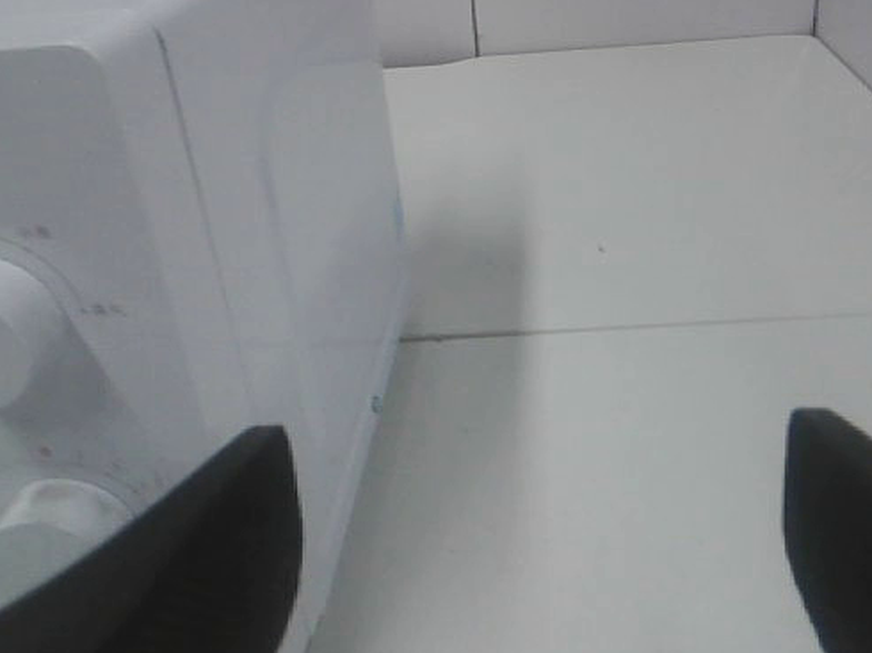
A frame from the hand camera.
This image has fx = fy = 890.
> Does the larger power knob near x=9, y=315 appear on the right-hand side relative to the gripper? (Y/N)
N
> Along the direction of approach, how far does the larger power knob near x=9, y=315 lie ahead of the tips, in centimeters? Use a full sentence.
To be level with the larger power knob near x=9, y=315, the gripper must still advance 7.9 centimeters.
